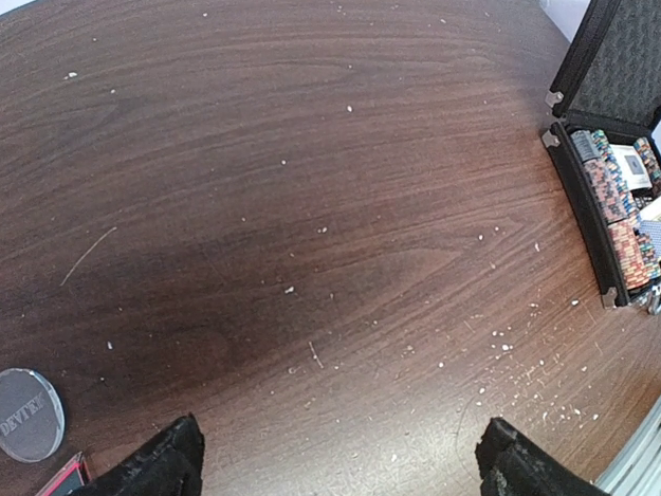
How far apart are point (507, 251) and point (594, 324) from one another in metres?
0.13

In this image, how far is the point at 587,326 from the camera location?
276mm

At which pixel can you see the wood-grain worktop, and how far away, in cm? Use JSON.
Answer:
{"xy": [307, 184], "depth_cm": 25.0}

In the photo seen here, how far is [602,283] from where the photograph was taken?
0.29 metres

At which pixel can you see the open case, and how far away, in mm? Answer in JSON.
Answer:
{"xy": [579, 210], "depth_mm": 307}

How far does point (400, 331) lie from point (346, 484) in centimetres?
10.9

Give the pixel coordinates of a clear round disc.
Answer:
(26, 415)

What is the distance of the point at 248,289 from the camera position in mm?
218

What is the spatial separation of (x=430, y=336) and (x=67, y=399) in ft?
0.81

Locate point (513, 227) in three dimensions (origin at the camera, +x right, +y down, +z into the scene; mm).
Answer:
(161, -18, 285)

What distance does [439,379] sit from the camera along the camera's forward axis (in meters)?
0.23

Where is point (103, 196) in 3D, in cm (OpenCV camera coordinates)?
(-15.8, -3.7, 21.2)

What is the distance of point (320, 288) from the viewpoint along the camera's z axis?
0.23 metres

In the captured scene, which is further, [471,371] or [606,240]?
[606,240]

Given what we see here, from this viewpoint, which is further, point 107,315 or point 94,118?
point 94,118

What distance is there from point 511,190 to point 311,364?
9.26 inches

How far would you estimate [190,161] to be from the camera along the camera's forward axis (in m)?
0.23

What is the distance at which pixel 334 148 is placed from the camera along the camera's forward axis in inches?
10.44

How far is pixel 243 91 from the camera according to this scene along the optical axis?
0.866 feet

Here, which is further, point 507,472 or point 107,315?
point 107,315
